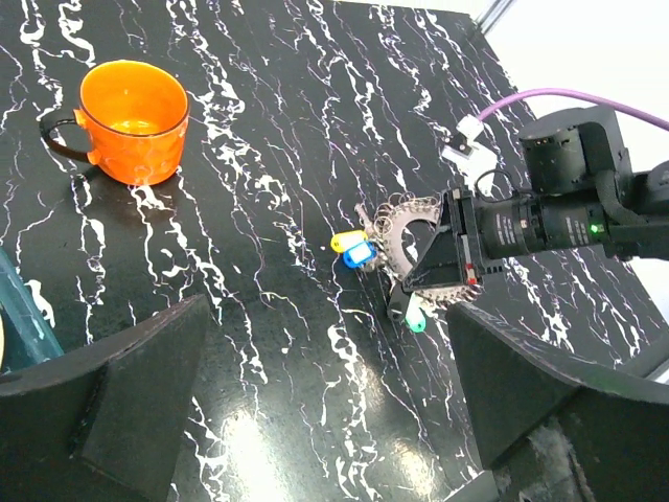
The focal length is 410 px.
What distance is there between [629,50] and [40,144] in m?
0.853

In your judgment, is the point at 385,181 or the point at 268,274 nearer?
the point at 268,274

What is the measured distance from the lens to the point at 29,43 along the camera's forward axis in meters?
0.429

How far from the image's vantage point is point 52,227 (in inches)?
14.35

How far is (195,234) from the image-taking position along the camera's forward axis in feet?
1.360

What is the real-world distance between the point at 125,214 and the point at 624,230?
0.437m

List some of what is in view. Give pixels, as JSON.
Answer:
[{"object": "ring", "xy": [386, 243]}]

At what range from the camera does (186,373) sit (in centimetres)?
12.3

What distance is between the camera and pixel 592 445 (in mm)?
62

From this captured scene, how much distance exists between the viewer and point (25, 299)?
0.865 feet

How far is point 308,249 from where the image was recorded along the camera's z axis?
45.9cm

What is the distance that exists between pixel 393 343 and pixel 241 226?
0.688 ft

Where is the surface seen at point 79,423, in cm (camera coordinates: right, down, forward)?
(-4.4, 2.9, 7.0)

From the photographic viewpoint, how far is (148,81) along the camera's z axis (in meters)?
0.381

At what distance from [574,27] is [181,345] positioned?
2.913 feet

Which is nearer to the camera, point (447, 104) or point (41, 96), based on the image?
point (41, 96)

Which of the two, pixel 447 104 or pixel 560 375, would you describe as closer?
pixel 560 375

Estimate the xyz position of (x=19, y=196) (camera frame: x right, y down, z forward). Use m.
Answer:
(-0.287, -0.053, 0.365)
